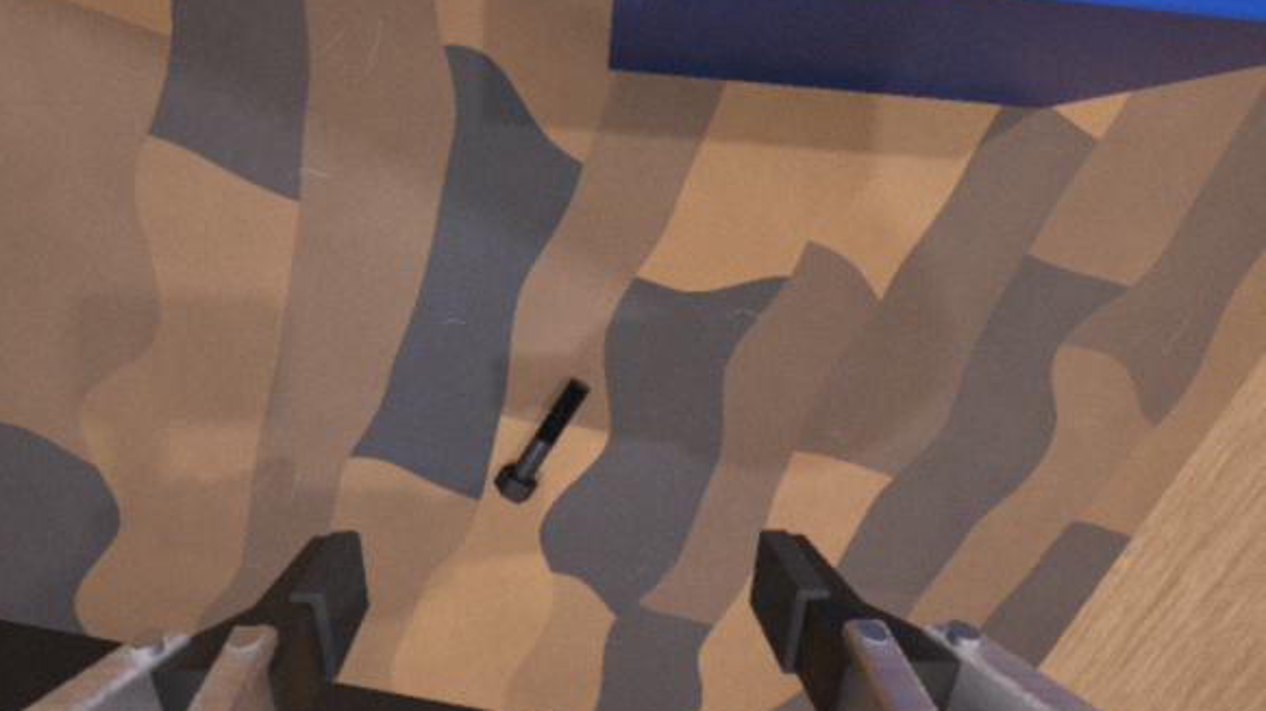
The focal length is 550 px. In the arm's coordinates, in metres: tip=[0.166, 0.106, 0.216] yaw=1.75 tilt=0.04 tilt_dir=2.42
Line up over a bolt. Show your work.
Bolt: at (540, 442)
Going straight down, the gripper lands at: (549, 392)
Gap right in the picture ≈ -0.003 m
Gap up in the picture ≈ -0.018 m
Picture right, in the arm's axes = (cos(yaw), sin(yaw)) = (cos(1.75), sin(1.75)) = (-0.178, 0.984)
Picture up, in the arm's axes = (-sin(yaw), cos(yaw)) = (-0.984, -0.178)
Move = gap right · picture right + gap up · picture up = -0.003 · (-0.178, 0.984) + (-0.018) · (-0.984, -0.178) = (0.018, 0.000) m
Goal = tip + move = (0.166, 0.106) + (0.018, 0.000) = (0.184, 0.106) m
Distance to move = √(0.018² + 0.000²) = 0.018 m
Lined up before the move (within 0.02 m)? 0.018 < 0.02, so yes
